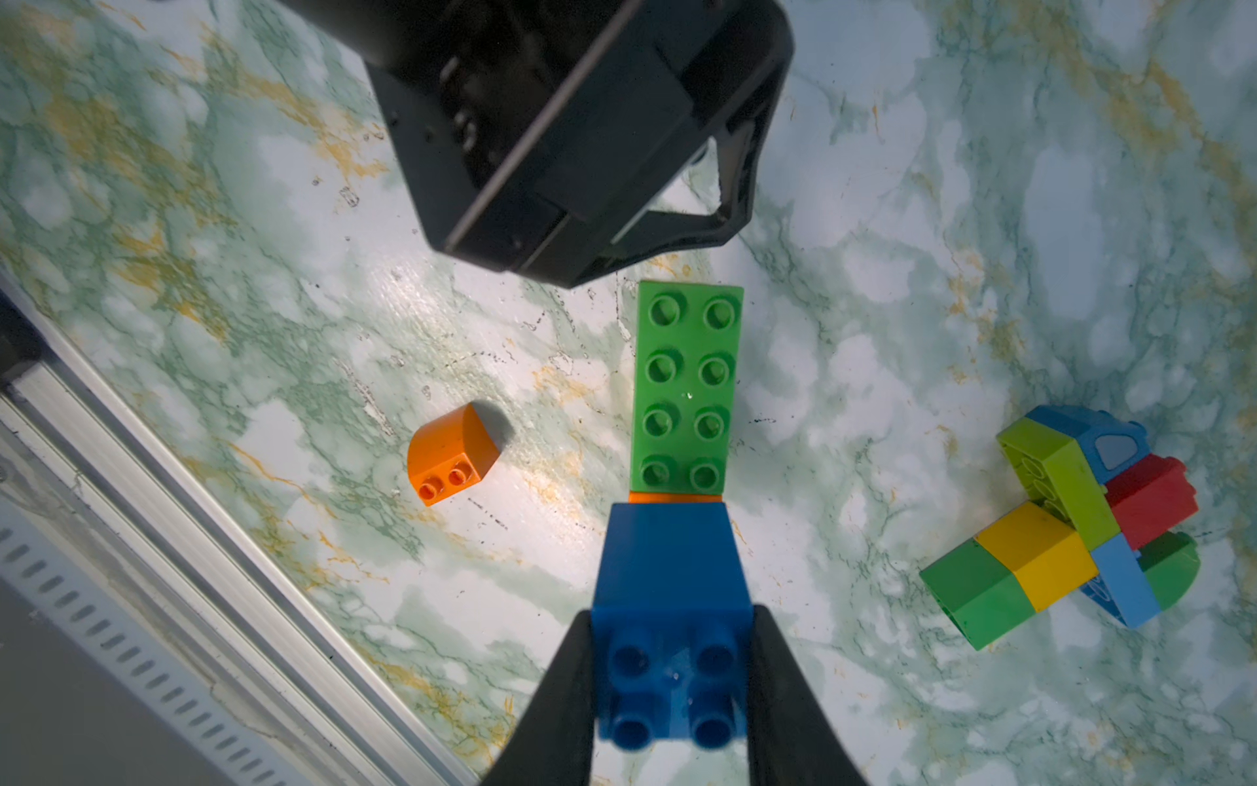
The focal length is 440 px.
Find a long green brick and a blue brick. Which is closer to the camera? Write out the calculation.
Long green brick: at (687, 387), depth ≈ 12.8 cm
Blue brick: at (670, 578), depth ≈ 9.0 cm
Compare the depths: 9.0 < 12.8
Closer: blue brick
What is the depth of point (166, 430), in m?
0.225
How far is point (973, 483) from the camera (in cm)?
25.8
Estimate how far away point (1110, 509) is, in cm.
23.0
